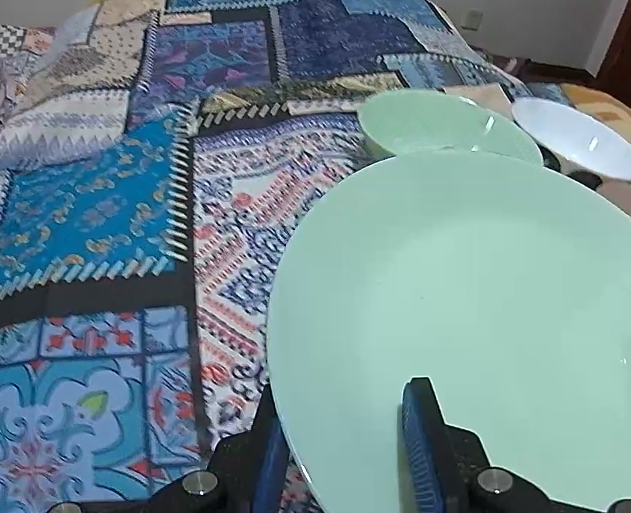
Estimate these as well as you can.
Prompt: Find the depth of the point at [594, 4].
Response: 168.8 cm

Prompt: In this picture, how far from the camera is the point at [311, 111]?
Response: 38.4 cm

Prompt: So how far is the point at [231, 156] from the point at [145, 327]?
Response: 16.5 cm

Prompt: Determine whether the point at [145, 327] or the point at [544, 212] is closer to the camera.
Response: the point at [544, 212]

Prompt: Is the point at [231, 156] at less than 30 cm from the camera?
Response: no

